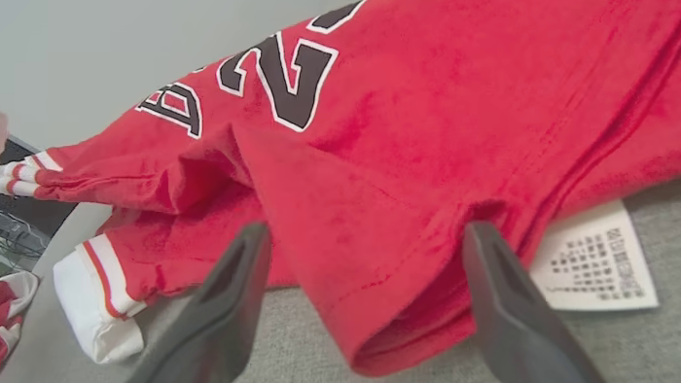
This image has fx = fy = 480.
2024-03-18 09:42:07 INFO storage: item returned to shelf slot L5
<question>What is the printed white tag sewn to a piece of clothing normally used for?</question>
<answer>Giving care or product information</answer>
<question>Depth reading at the spot at (454, 349)? Measure in cm. Number only.</question>
<answer>12.4</answer>
<question>I need to know: is the spot at (306, 380) over 31 centimetres from the camera?</question>
<answer>no</answer>
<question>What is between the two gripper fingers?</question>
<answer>A raised fold of red fabric is between the gripper fingers.</answer>
<question>How much is the distance from the spot at (516, 213) to the spot at (489, 29)? Measure in cm. Number only.</question>
<answer>8.0</answer>
<question>Which lies at a shorter distance from the camera: the spot at (341, 122) or the white label at (591, 260)?</question>
<answer>white label at (591, 260)</answer>
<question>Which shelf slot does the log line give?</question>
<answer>The log line gives shelf slot L5.</answer>
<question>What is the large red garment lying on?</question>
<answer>The large red garment is lying on a grey surface.</answer>
